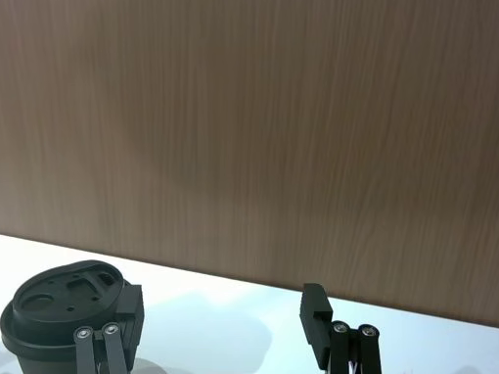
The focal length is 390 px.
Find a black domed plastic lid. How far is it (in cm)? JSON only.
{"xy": [65, 298], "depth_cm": 25.0}
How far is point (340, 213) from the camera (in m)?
0.401
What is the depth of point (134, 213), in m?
0.487
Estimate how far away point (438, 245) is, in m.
0.380
